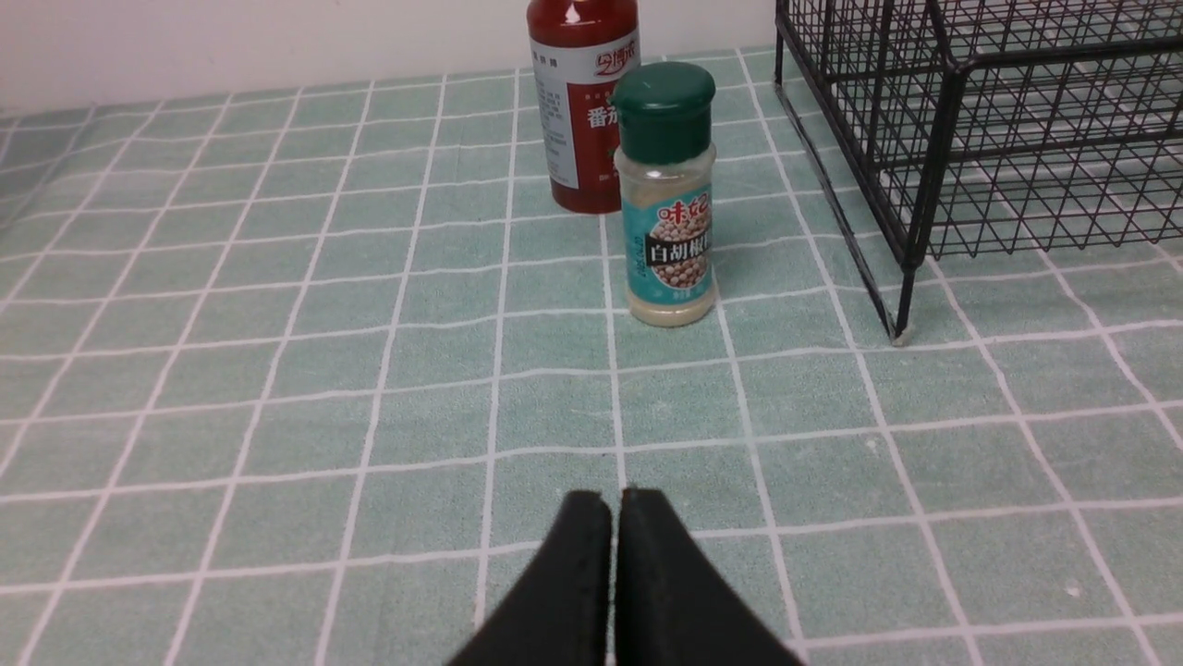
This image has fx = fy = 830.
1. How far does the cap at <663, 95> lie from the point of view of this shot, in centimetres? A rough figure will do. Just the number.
29
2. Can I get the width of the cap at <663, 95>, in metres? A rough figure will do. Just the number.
0.03
